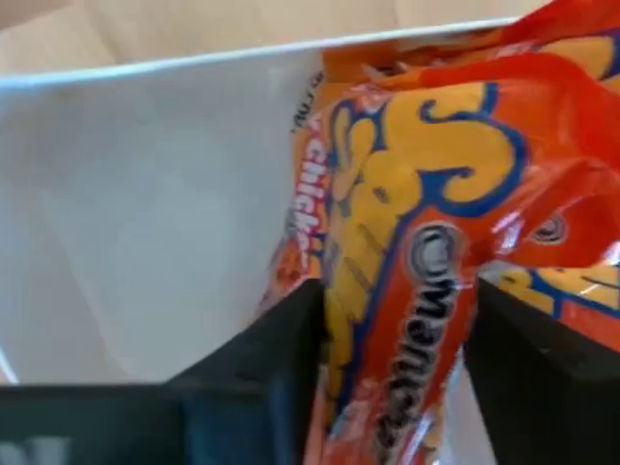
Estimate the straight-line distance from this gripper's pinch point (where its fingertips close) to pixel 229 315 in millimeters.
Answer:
92

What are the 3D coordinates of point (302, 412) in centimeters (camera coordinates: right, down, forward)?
(-0.1, 3.4, 8.0)

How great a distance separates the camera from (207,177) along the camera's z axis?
157 millimetres

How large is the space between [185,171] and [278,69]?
0.162 feet

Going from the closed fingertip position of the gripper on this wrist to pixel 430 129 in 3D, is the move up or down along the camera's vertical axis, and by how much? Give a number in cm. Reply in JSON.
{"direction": "up", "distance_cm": 3.8}

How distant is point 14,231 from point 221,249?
0.229 feet

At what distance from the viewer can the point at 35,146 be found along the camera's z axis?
14.4cm

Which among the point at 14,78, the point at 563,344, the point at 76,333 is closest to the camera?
the point at 563,344

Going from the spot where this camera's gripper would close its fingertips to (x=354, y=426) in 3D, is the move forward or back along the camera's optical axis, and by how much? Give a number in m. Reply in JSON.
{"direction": "back", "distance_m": 0.022}

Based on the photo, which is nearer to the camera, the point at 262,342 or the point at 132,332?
the point at 262,342

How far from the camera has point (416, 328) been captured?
0.258 feet

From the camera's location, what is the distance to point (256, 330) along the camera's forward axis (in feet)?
0.25

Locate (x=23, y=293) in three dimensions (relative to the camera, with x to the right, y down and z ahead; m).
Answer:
(-0.105, 0.023, 0.161)

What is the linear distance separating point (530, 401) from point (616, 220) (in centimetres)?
4.0

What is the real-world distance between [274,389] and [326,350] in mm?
33

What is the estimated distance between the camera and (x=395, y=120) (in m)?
0.08

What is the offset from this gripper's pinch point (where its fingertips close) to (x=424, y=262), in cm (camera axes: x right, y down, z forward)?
(0.2, -1.2, -3.1)

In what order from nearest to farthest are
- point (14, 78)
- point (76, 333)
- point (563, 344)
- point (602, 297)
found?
point (563, 344), point (602, 297), point (14, 78), point (76, 333)

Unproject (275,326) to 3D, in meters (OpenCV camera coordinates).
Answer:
(-0.006, 0.017, 0.078)

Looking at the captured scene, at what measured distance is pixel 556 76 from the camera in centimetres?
7.9

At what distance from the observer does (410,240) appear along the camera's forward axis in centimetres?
7.8

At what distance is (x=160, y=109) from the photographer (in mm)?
146

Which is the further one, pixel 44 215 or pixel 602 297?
pixel 44 215

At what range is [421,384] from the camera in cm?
8.0

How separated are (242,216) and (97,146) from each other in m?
0.05

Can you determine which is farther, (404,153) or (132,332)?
(132,332)

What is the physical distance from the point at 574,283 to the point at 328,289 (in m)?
0.05
